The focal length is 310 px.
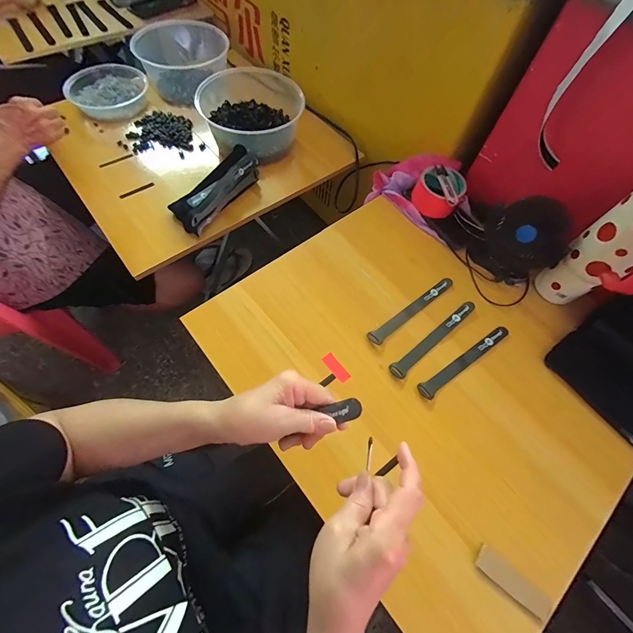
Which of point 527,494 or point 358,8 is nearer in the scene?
point 527,494

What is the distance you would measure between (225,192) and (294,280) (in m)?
0.269

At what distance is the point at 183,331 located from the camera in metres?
1.046

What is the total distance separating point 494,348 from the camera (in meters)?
0.495

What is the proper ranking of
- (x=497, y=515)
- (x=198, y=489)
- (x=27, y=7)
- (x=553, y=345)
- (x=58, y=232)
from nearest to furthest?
(x=497, y=515) < (x=198, y=489) < (x=553, y=345) < (x=58, y=232) < (x=27, y=7)

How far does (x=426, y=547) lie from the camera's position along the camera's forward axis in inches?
15.34

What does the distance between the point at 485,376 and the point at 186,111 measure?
3.166ft

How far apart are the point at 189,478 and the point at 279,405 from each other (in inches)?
10.74

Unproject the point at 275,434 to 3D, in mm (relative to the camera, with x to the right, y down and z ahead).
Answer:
(-40, 114, 296)

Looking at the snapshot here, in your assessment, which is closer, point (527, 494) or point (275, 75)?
point (527, 494)

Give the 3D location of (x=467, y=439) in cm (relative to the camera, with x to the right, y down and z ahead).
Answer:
(21.2, 17.2, 42.8)

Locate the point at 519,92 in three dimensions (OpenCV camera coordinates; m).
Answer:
(0.323, -0.357, 0.487)

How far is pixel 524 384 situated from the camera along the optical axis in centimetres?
46.5

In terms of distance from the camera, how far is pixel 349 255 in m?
0.521

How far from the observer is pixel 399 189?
632 millimetres

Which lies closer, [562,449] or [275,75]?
[562,449]

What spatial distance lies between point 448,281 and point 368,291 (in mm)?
152

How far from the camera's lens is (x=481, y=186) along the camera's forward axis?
0.619 m

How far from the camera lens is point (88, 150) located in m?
0.690

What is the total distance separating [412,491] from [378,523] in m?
0.035

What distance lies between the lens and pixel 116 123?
772mm

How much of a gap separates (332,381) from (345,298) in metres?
0.141

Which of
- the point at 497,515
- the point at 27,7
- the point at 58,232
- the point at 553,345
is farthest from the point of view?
the point at 27,7
